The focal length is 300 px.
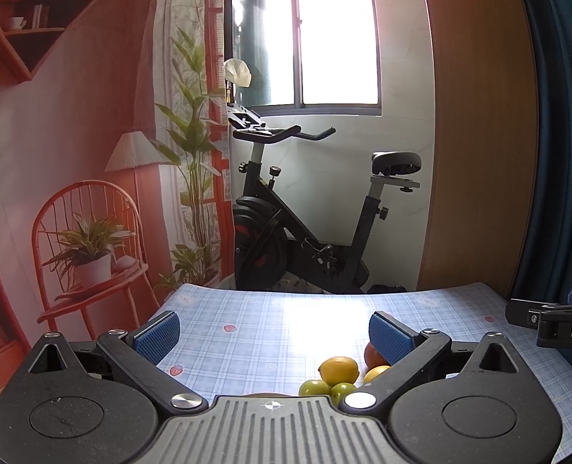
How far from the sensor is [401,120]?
49.65 inches

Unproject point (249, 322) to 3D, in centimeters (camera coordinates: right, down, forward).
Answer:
(-7.8, 19.6, 61.6)

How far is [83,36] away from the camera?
579mm

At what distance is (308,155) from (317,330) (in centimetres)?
111.6

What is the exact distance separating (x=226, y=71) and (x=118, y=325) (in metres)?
1.479

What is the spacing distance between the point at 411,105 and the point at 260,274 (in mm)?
1130

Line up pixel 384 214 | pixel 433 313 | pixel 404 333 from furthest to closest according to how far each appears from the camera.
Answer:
pixel 384 214 → pixel 433 313 → pixel 404 333

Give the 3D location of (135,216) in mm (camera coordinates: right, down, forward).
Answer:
(-508, -56, 911)

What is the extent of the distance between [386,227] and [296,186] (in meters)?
0.529

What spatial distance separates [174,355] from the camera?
0.501 m

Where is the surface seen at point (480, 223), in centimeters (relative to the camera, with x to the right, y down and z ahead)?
(54.7, -3.0, 70.2)

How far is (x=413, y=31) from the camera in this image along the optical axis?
110.9 centimetres

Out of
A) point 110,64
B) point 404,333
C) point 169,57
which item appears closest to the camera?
point 404,333

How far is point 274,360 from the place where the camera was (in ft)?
1.648

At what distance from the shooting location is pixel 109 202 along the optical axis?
0.810 meters

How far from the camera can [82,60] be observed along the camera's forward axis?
60.8 cm

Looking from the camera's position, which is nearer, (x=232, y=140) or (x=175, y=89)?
(x=175, y=89)

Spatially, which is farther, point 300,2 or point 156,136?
point 300,2

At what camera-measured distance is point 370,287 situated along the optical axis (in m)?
1.481

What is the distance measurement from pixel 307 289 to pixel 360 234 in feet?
1.437

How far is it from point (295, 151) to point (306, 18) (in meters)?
0.837

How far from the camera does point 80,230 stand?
729mm

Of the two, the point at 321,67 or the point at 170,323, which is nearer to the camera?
the point at 170,323
